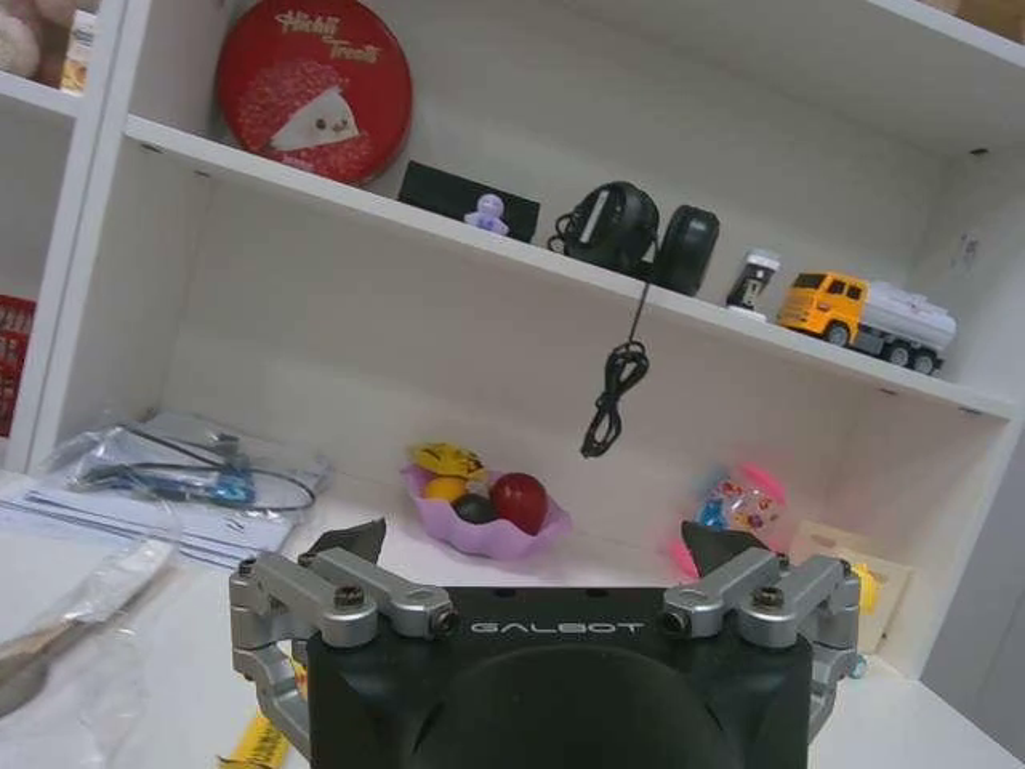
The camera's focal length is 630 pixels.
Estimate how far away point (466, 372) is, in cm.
86.6
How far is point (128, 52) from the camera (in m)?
0.539
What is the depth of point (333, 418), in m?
0.855
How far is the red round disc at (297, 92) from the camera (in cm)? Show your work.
Actual span ≈ 21.5 cm
Edges: (218, 92), (410, 92)
Span in the image = 410 - 218 = 192 px
Depth = focal length · actual span / span in the image = 630 · 21.5 / 192 = 70.5 cm
